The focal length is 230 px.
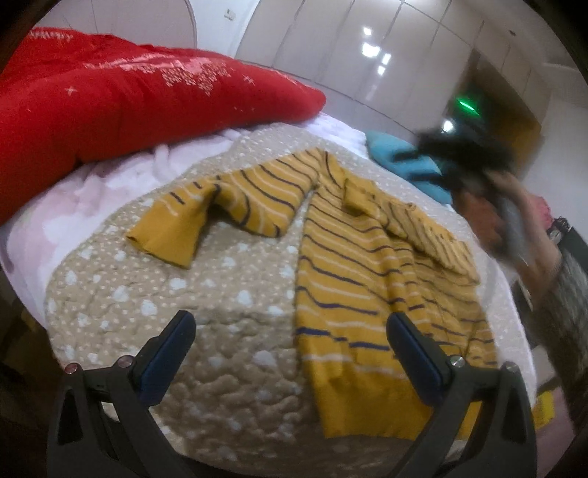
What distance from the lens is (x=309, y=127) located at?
84.7 centimetres

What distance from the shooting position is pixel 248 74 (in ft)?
1.32

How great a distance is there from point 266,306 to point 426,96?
2458mm

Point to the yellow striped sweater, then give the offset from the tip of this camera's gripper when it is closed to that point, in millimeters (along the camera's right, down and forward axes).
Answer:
(368, 265), offset (97, -11, 139)

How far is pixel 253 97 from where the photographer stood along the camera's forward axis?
1.402 ft

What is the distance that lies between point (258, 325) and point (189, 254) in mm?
77

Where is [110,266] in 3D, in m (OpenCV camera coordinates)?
(-0.141, 0.016, 0.137)

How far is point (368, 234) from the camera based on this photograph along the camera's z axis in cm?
32.0

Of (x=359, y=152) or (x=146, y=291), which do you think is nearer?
(x=146, y=291)

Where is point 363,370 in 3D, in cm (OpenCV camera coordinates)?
(5.6, 9.5, 14.8)

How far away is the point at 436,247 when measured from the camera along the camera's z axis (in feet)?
1.22

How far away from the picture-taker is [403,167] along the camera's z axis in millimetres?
775

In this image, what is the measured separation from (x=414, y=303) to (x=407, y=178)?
72.8 centimetres

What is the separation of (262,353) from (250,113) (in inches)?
19.56

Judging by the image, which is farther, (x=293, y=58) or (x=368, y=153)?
(x=293, y=58)

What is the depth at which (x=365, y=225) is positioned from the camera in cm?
33.4

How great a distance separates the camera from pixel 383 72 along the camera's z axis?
5.018 feet

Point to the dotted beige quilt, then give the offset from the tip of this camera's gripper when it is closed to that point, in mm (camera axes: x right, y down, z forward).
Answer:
(206, 294), offset (-62, 1, 28)
